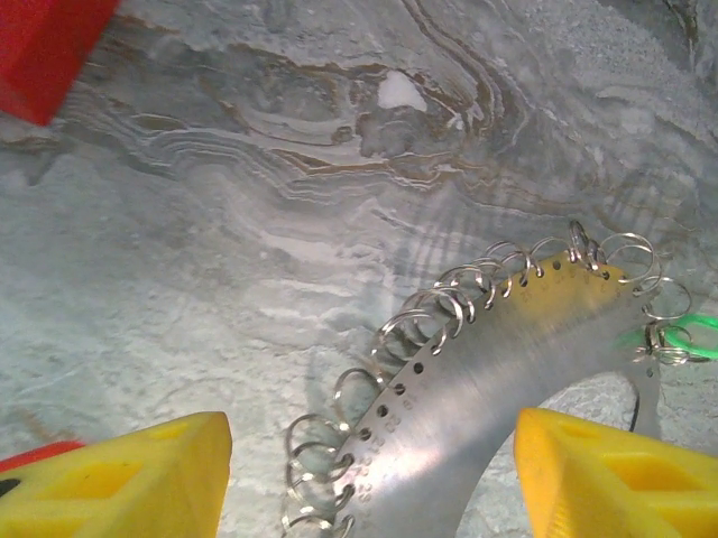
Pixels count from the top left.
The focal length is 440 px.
Prompt: If I crop the image to keep only what lies right of the gripper, will the red block at (x=51, y=50) still be in the crop?
Response: No

Prompt: Which horizontal direction in the camera image points from the green key at (x=679, y=336) toward the red block at (x=51, y=50): right or left?
Response: Left

Prompt: Nudging the green key at (x=679, y=336) so it sits nearer the image's vertical centre line means moving it which way, right or left?
Response: Left

Prompt: With focus locked on the red block at (x=51, y=50), does the green key at (x=679, y=336) sit in front of the focus or behind the focus?
Response: Behind the focus

Prompt: If they were matching objects, which would take up fewer pixels in this wrist-camera shot, the red block at (x=51, y=50) or the green key at (x=679, y=336)?
Response: The green key

